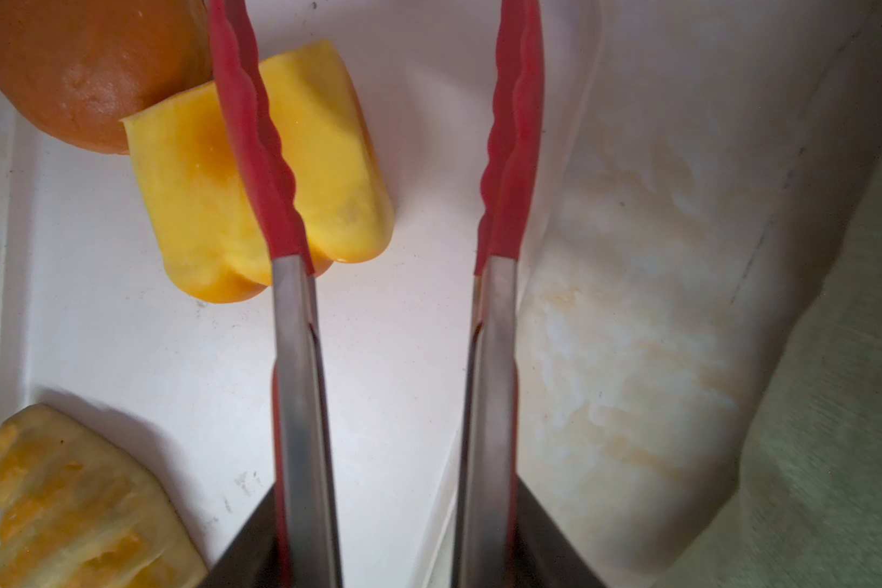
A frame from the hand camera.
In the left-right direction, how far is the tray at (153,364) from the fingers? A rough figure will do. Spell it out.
Left by fourteen centimetres.
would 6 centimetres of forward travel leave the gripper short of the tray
Yes.
